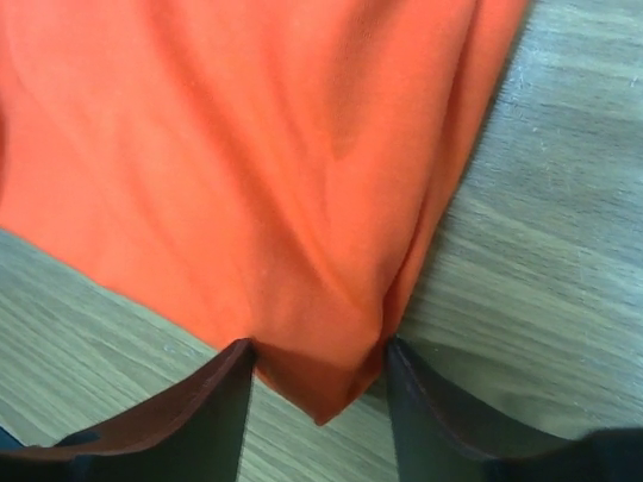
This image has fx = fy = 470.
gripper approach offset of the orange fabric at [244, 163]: 0.04 m
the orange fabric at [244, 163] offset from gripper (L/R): Left by 0.02 m
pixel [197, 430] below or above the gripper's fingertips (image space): Below
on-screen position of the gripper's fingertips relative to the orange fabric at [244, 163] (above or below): Below
